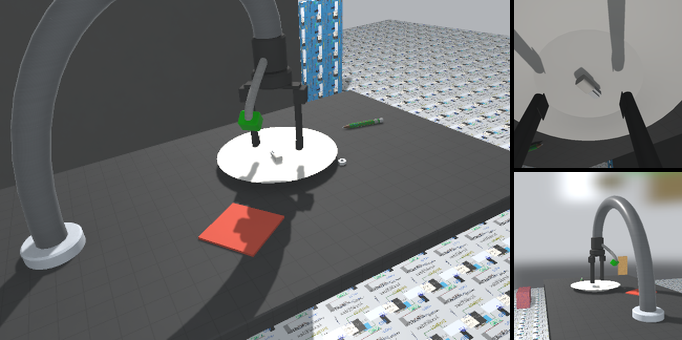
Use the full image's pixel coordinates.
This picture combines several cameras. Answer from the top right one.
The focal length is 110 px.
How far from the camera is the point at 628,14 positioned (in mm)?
94

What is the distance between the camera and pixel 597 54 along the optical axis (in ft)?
0.397

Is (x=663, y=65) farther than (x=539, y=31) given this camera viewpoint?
Yes

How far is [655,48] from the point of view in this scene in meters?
0.115

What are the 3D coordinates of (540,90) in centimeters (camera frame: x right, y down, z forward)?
(-7.6, 0.9, 14.8)

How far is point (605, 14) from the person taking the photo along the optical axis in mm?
94

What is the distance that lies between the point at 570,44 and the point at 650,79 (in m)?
0.102

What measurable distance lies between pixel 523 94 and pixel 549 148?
189mm

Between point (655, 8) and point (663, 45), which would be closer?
point (655, 8)

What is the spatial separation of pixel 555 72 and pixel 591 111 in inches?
3.34

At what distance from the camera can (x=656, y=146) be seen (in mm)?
516

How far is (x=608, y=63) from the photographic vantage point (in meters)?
0.128

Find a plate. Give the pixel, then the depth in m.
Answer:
[595,48], 0.117 m

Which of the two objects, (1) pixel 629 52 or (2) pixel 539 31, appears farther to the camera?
(1) pixel 629 52

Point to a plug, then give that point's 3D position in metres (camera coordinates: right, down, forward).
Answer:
[588, 86], at (-0.012, 0.003, 0.132)

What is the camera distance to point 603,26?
0.103 m

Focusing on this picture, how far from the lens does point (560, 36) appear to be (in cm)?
10.6

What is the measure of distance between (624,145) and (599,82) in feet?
0.670

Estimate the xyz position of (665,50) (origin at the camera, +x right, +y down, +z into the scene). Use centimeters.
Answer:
(6.6, -3.2, 11.5)
